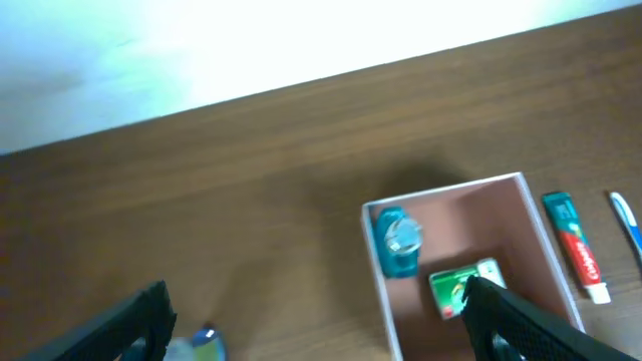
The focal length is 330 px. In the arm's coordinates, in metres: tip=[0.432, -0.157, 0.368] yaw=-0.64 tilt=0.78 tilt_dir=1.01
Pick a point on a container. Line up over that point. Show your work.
Container: pixel (477, 219)
Where the gripper would land: (342, 291)
Offset right in the picture ≈ 0.195 m
Offset up in the picture ≈ 0.099 m
Picture right, in the arm's axes = (cos(yaw), sin(yaw)) = (cos(-0.64), sin(-0.64)) = (0.802, -0.597)
Picture up, in the arm's axes = (-sin(yaw), cos(yaw)) = (0.597, 0.802)
Move = offset right · picture right + offset up · picture up = 0.195 · (0.802, -0.597) + 0.099 · (0.597, 0.802) = (0.215, -0.037) m
Target = tip + move = (0.432, -0.157) + (0.215, -0.037) = (0.647, -0.194) m
Length of the move = √(0.215² + (-0.037)²) = 0.218 m
Lined up before moving (within 0.02 m)? 0.218 ≥ 0.02, so no
